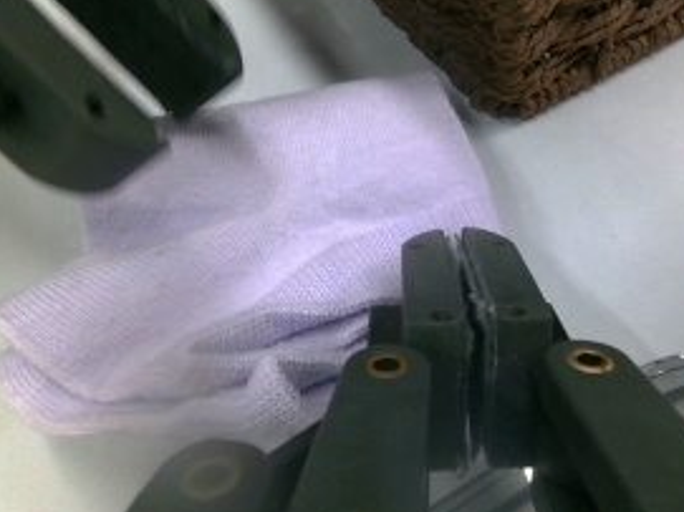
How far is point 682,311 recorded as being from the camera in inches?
4.36

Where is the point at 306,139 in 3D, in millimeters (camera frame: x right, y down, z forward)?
(-7, -23, 109)

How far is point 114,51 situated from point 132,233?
38mm

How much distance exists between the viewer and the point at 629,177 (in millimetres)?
130

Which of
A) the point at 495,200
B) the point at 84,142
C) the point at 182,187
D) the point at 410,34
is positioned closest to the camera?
the point at 84,142

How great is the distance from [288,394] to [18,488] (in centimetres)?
6.7

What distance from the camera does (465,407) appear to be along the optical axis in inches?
2.80

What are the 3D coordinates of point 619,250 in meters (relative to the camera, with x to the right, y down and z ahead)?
(0.064, -0.001, 0.121)

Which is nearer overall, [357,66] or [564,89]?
[564,89]

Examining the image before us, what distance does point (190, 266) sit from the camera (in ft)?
0.335

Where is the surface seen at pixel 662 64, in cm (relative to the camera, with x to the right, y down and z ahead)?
(9.2, -5.5, 14.6)

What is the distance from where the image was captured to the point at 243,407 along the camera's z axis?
93 millimetres

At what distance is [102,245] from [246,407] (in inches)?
1.60

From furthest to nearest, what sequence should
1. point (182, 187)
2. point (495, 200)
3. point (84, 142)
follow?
point (495, 200)
point (182, 187)
point (84, 142)

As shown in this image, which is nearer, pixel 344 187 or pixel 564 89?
pixel 344 187

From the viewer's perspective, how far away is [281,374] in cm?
9.3

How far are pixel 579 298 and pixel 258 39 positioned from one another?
0.423 feet

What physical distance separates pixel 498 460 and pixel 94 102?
76 mm

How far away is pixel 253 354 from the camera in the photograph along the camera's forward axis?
0.319 ft

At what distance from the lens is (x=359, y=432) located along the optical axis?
56 mm

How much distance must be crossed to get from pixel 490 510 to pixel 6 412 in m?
0.104

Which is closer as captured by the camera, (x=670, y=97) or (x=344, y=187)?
(x=344, y=187)

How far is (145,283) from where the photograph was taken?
0.101m
